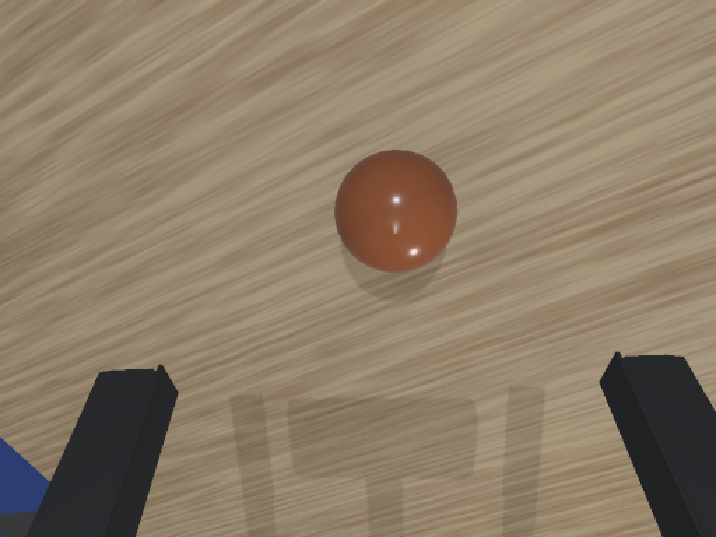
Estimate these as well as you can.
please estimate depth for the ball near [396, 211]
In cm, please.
around 14 cm
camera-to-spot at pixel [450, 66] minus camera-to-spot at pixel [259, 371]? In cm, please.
around -6 cm
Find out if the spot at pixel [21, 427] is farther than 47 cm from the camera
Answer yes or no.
no
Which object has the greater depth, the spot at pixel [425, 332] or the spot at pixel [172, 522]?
the spot at pixel [172, 522]
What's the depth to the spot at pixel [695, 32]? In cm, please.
around 15 cm
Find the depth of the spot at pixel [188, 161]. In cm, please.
around 17 cm
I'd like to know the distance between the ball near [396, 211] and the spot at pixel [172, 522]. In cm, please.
around 24 cm
